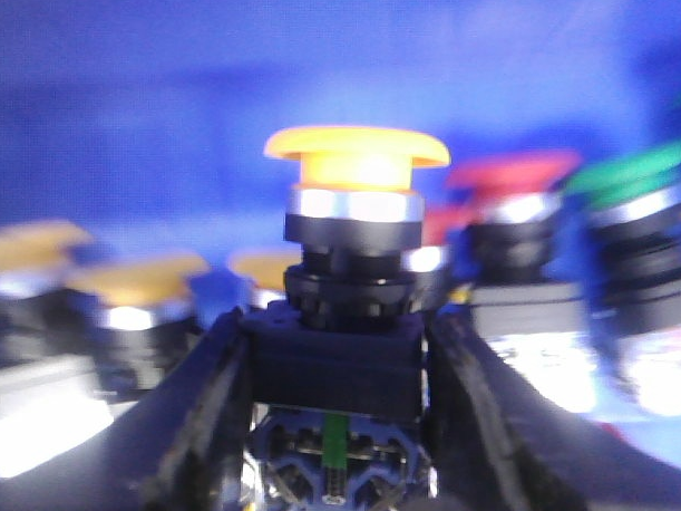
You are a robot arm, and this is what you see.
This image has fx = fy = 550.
Which sits closer to the camera, pixel <542, 365> or the yellow button at pixel <354, 164>, in this frame?
Answer:
yellow button at pixel <354, 164>
How far into the scene is pixel <535, 343>, counting from the camera in millimetres?
Answer:
185
Between pixel <542, 365> and the yellow button at pixel <354, 164>, what's the distance in millimetres?
Answer:
114
Give me the depth of pixel <469, 435>. Report lengths in millimetres.
Answer:
88
Tell which is farther away: pixel <290, 277> or pixel <320, 45>.
Answer:
pixel <320, 45>
Would pixel <385, 174> be farther from the viewpoint than pixel <175, 279>? Yes or no?
Answer:
no
